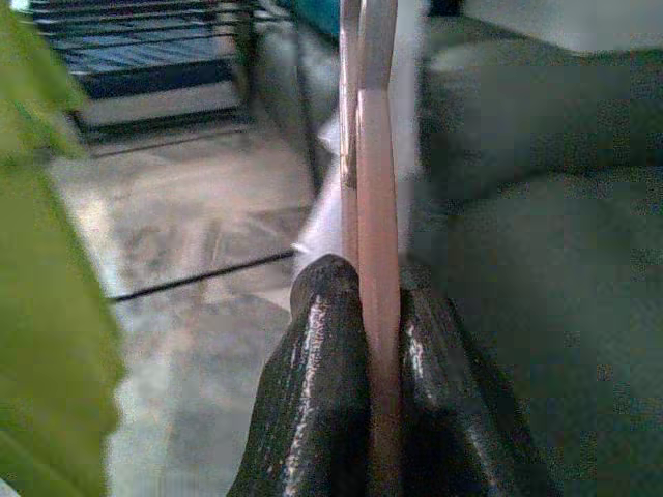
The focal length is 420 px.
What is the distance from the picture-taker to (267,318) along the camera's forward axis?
974 millimetres

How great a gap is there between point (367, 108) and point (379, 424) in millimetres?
61

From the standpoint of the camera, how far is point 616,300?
18.80 inches

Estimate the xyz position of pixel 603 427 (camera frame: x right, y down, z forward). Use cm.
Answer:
(30.4, 20.5, 46.6)

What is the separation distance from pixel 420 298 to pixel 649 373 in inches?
19.48

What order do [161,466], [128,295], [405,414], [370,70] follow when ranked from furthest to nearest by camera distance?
1. [128,295]
2. [161,466]
3. [370,70]
4. [405,414]

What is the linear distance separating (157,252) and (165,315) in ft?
0.674

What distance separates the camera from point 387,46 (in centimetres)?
8.5

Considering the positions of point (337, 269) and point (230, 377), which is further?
point (230, 377)

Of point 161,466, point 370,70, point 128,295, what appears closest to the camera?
point 370,70

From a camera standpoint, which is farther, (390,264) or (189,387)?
(189,387)

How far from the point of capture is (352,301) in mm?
68

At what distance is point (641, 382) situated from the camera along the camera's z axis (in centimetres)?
43.2

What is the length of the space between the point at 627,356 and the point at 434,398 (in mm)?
503

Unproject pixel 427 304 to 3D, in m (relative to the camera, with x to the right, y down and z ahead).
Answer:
(0.015, 0.010, 0.067)

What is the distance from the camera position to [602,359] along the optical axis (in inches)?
18.19

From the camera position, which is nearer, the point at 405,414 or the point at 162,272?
the point at 405,414

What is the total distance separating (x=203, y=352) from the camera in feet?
2.986

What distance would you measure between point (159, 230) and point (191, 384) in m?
0.476

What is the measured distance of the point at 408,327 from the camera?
0.066 m

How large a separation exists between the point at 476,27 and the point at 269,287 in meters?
0.710

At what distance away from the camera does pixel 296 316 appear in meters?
0.067

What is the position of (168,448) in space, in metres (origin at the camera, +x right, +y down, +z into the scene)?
(-0.307, 0.383, 0.779)
